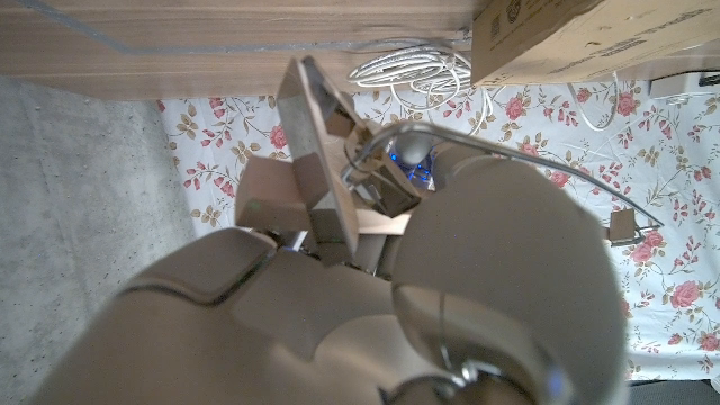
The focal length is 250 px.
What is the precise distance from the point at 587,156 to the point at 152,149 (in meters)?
1.117

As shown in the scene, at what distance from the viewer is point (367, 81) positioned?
0.437 m

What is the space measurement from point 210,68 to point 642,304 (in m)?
1.204

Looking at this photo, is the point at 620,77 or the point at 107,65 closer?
the point at 107,65

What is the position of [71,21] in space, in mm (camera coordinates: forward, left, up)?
(240, 281, 168)

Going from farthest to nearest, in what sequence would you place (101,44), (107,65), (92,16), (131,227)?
(131,227) > (107,65) > (101,44) > (92,16)

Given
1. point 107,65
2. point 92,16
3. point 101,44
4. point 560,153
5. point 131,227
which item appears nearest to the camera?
point 92,16

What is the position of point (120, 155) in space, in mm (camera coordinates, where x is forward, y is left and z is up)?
(550, 537, 113)

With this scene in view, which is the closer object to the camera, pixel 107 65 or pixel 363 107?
pixel 107 65

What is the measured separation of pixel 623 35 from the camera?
0.598 ft

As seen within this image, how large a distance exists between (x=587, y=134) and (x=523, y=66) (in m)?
0.606

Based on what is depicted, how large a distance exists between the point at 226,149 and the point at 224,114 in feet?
0.244

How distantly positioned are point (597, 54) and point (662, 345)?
102.2cm

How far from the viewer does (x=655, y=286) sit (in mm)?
733

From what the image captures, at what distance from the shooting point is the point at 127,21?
0.245 metres

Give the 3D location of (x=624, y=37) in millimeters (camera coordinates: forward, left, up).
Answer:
(186, -194, 120)

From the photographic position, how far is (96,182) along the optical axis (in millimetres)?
492

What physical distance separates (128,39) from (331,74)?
26.8cm

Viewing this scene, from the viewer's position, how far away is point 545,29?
0.182 metres

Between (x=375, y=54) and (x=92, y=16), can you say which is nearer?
(x=92, y=16)

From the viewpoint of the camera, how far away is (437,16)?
0.893 feet

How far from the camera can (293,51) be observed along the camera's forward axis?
0.336 m

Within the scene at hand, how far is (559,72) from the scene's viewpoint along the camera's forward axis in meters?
0.263
